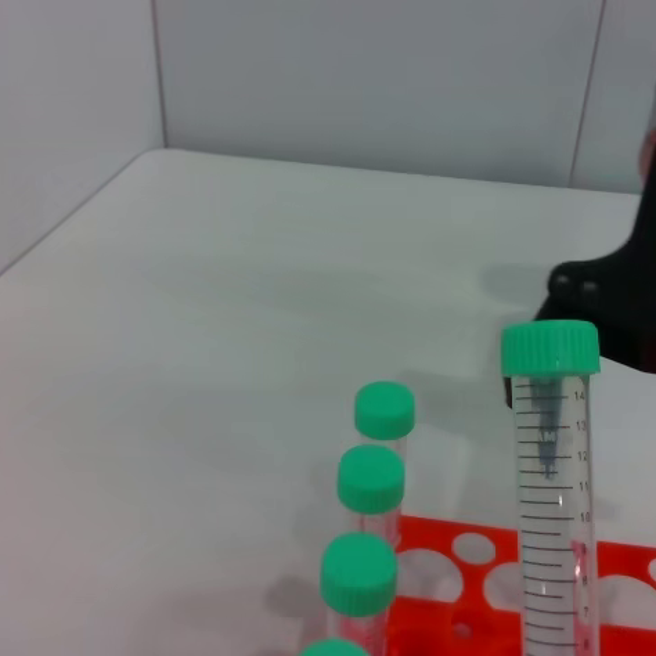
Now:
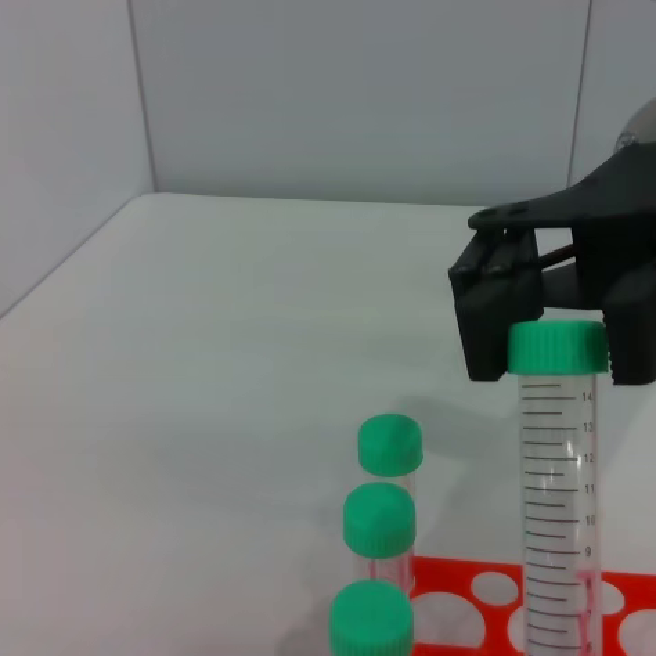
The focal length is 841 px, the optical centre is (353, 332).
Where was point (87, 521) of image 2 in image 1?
[93, 465]
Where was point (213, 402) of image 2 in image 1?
[216, 359]
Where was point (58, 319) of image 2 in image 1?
[68, 269]
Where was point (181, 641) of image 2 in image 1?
[179, 582]
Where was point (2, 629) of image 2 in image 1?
[10, 561]
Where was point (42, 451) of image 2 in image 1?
[50, 397]
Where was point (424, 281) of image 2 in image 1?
[425, 252]
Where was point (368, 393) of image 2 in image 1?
[365, 359]
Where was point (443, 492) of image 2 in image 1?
[432, 456]
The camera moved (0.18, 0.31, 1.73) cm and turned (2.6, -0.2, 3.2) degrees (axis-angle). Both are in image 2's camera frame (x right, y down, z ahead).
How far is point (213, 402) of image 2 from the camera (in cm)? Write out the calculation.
Match in image 1: (216, 359)
Lens distortion: small
Corrected for the turn = (216, 359) rotated by (-2.6, 0.2, -3.2) degrees = (221, 405)
Parallax in x = 221 - 213 = 8 px, too small to triangulate
Depth by eye ~ 49.1 cm
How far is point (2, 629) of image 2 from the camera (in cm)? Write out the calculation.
Match in image 1: (10, 561)
Lens distortion: small
Corrected for the turn = (10, 561) rotated by (-2.6, 0.2, -3.2) degrees = (23, 621)
Parallax in x = 23 - 2 = 21 px
Pixels from centre = 23 - 353 = -330 px
Depth = (focal length * move right - pixels from centre * move ahead) / parallax = (841 * 0.18 - (-330) * 1.73) / 21 = (151.38 - (-570.9)) / 21 = 722.28 / 21 = 34.4 cm
